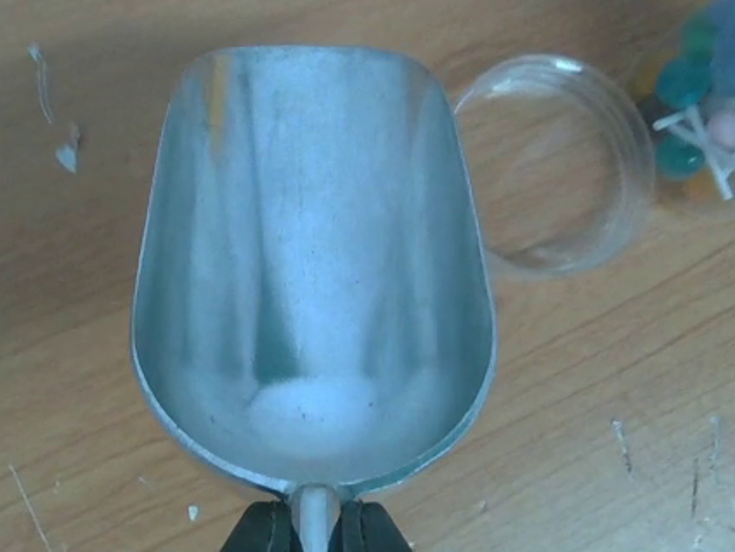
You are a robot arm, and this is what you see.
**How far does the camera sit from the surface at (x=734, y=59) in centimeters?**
18.1

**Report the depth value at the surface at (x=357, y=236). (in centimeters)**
11.7

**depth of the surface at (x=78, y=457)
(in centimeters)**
18.0

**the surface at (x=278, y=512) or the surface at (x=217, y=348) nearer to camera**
surface at (x=278, y=512)

